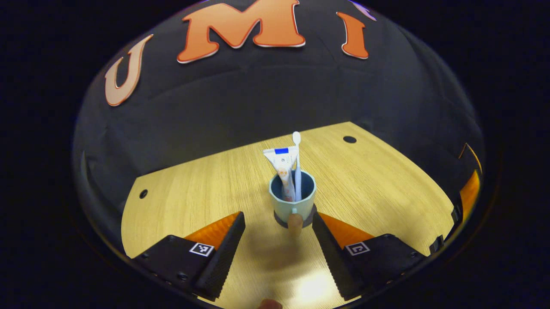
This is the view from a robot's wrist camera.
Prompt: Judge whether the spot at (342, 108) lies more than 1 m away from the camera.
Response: no

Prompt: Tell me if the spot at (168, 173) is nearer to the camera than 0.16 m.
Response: no

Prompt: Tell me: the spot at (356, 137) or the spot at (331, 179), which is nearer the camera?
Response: the spot at (331, 179)

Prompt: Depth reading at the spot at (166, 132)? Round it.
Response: 0.32 m

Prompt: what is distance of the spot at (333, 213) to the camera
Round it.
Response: 0.22 m

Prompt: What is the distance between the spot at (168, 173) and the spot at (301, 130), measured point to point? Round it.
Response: 0.50 m

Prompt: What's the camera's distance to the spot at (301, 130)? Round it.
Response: 0.48 m

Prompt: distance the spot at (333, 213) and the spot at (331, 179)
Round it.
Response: 0.09 m

